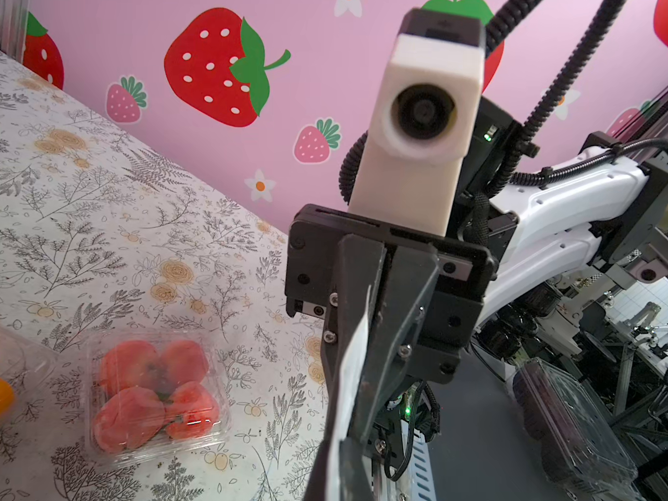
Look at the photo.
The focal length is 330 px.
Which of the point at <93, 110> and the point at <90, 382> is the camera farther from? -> the point at <93, 110>
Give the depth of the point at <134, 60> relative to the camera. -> 599 mm
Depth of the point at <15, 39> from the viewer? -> 600 mm
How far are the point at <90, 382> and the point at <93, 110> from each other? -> 576 mm
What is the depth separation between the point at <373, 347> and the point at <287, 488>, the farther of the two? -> 171 mm
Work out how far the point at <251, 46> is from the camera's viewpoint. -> 564 mm
